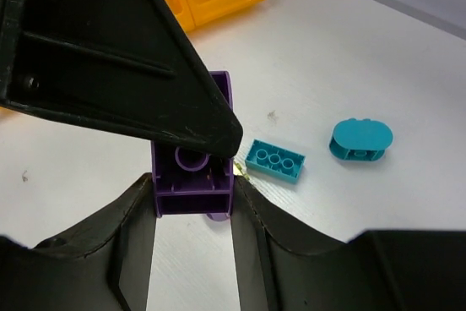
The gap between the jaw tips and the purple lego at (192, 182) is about 14 mm.
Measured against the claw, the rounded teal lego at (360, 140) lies right.
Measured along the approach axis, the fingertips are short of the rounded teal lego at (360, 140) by 158 mm.
